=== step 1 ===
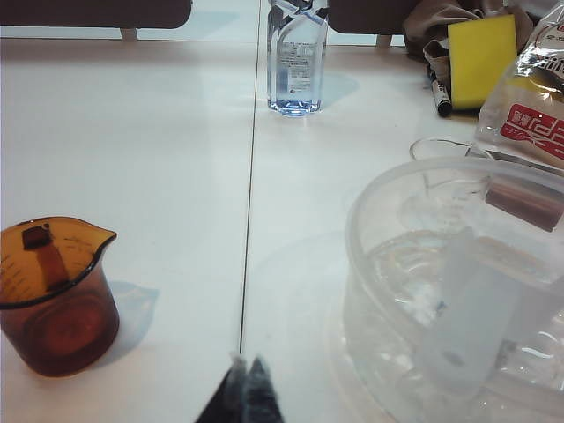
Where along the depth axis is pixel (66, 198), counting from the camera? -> Close to 0.319 m.
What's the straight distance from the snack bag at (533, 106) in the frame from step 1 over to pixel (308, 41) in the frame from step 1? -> Around 0.216 m, point to point.
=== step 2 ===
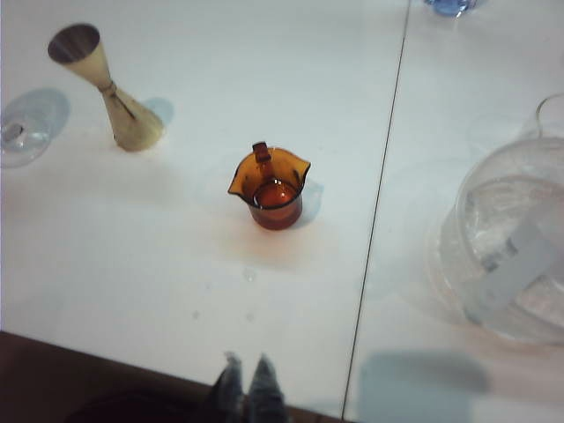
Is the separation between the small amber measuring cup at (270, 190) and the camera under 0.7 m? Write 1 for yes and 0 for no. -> 1
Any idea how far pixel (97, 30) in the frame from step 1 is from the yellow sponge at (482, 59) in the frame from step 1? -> I'd say 0.584 m.
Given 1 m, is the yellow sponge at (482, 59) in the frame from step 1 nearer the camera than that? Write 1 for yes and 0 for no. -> 1
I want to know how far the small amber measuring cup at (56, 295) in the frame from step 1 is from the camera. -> About 0.168 m from the camera.
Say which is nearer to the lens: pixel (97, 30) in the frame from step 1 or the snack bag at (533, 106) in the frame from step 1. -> The nearer one is the snack bag at (533, 106) in the frame from step 1.
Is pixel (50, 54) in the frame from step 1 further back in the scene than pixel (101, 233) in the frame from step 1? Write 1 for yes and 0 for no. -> 1
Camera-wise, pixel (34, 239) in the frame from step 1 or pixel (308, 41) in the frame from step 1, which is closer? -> Pixel (34, 239) in the frame from step 1 is in front.
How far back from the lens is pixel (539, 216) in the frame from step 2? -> The camera is 0.342 m from pixel (539, 216) in the frame from step 2.
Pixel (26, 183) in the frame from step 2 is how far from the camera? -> Roughly 0.416 m.
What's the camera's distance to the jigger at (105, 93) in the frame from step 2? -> Roughly 0.368 m.
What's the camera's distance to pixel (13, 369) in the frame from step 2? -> 0.708 m.
